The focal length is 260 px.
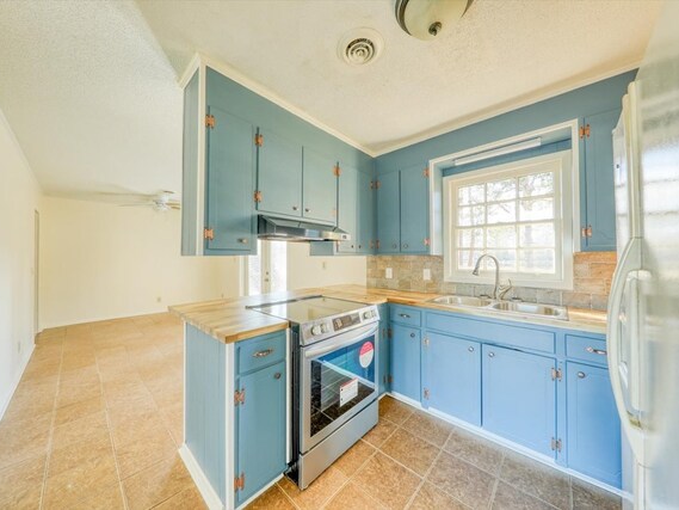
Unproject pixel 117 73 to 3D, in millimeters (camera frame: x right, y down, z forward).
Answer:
(-1498, -1216, 1621)

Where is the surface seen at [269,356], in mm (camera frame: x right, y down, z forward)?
(-397, 558, 1384)

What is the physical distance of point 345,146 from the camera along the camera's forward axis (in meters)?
2.66

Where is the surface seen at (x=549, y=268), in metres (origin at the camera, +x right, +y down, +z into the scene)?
(1.68, 0.11, 2.19)

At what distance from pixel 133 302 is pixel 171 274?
0.91m

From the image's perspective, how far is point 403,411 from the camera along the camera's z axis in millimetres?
2223

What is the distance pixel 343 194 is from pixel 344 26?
4.61 feet

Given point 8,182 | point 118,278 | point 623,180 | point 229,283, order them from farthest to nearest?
point 229,283 → point 118,278 → point 8,182 → point 623,180

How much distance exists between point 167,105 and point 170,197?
3190 mm

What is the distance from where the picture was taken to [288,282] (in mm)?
3263

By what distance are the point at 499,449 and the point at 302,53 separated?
2883mm

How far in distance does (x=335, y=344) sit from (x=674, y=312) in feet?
4.48

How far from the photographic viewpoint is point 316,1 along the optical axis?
1.20 m

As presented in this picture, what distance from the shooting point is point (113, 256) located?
4.93 m

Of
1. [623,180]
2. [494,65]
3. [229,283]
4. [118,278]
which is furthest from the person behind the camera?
[229,283]

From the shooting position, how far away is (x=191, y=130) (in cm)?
160

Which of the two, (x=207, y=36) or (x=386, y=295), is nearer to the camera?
(x=207, y=36)

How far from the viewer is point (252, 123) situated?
5.82 ft

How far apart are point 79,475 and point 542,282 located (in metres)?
3.49

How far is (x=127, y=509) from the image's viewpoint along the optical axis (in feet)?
4.24

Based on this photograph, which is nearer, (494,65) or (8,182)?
(494,65)

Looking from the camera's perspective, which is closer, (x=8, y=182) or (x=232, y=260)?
(x=8, y=182)

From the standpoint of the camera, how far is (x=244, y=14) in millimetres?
1253
